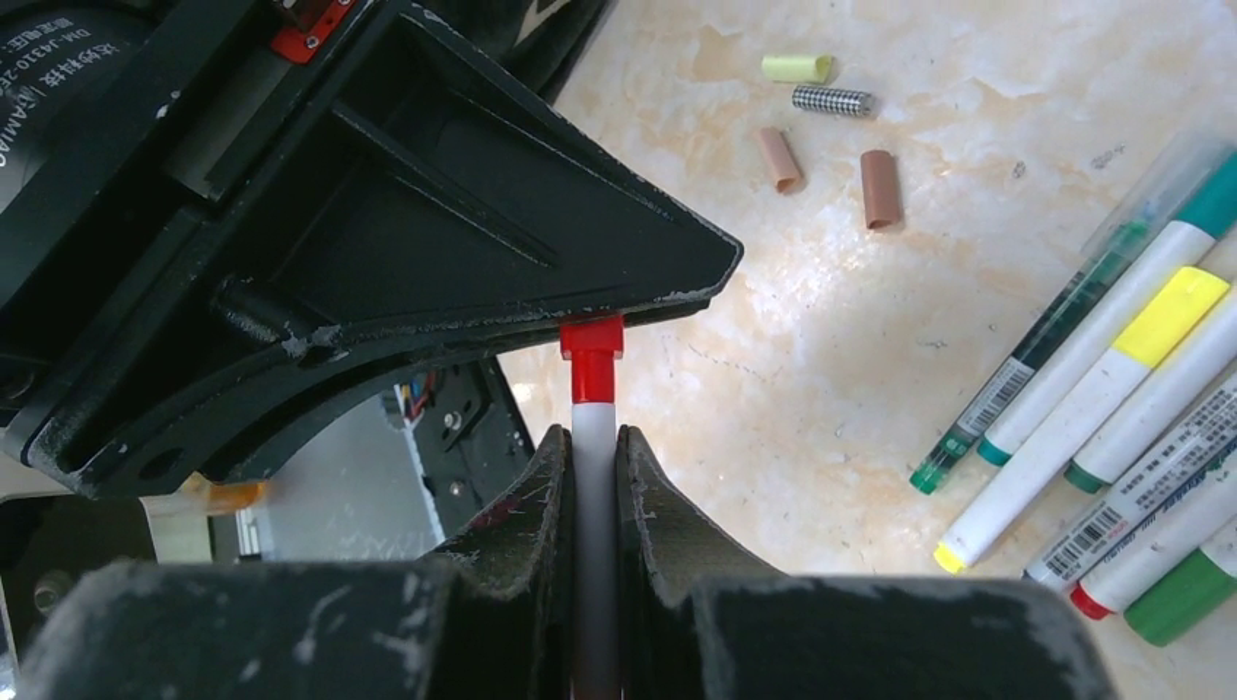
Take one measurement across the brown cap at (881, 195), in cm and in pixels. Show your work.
Real size ≈ 3.2 cm
Opposite edges: (876, 151), (885, 226)
Size in pixels = √((885 − 876)² + (226 − 151)²) = 76 px
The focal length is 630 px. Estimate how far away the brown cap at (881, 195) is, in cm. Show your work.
Depth = focal length × real size / size in pixels = 630 × 3.2 / 76 = 26.5 cm
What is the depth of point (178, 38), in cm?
10.3
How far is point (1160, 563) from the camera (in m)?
0.183
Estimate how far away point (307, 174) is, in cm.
11.2
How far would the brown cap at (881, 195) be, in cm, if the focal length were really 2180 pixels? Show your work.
Depth = focal length × real size / size in pixels = 2180 × 3.2 / 76 = 91.8 cm
